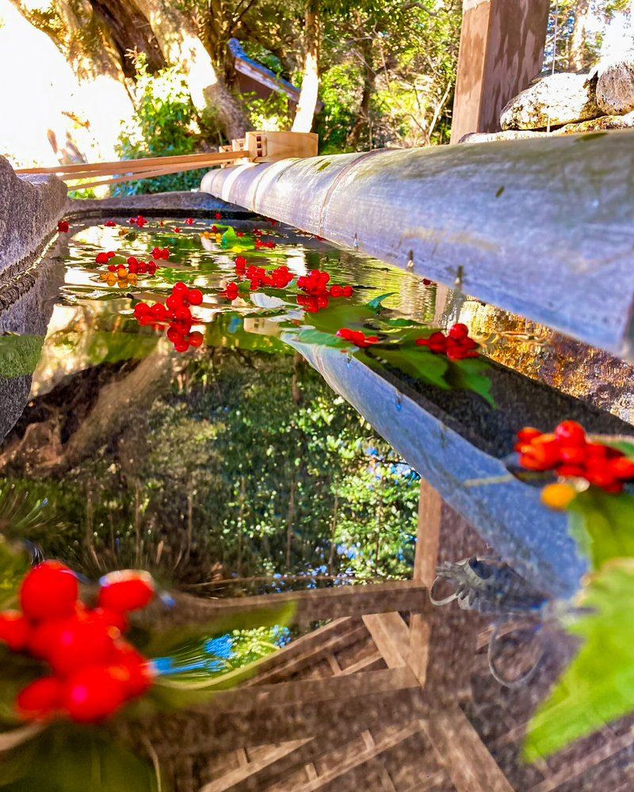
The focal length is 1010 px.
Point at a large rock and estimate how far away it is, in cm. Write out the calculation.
Position in the image: (552, 103)
Edge pixels: (500, 117), (594, 92)
Apparent size = √((594 - 500)² + (117 - 92)²) = 97 px
Actual size ≈ 35.0 cm
Depth = focal length × actual size / apparent size = 1010 × 35.0 / 97 = 364.4 cm
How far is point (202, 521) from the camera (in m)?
1.502
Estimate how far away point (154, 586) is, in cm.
140.7
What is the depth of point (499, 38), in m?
3.276
